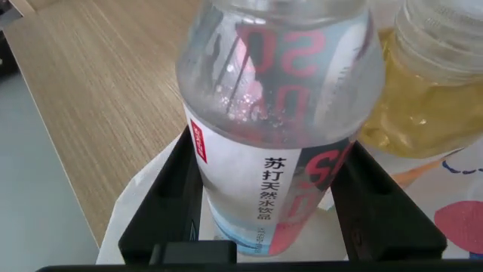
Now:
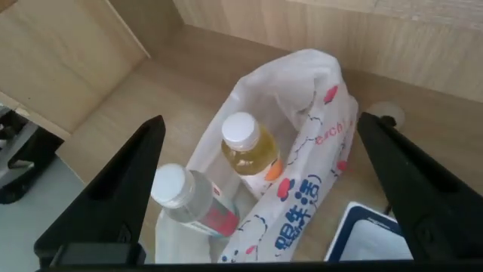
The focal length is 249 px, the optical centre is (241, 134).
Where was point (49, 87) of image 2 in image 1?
out of view
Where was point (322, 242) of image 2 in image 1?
out of view
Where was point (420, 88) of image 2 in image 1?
out of view
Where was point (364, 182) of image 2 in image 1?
out of view
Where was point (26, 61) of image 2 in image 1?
out of view
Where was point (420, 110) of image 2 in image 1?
out of view
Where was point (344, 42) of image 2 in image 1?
out of view
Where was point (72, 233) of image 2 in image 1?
on the gripper
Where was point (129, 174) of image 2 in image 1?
on the gripper
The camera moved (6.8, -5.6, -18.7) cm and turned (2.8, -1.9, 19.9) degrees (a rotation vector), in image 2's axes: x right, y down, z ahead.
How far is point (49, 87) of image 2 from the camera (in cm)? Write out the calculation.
In image 1: out of view, so can't triangulate
Depth ~ 55.1 cm
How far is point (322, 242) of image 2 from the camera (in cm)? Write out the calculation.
In image 1: out of view, so can't triangulate
Depth ~ 34.7 cm
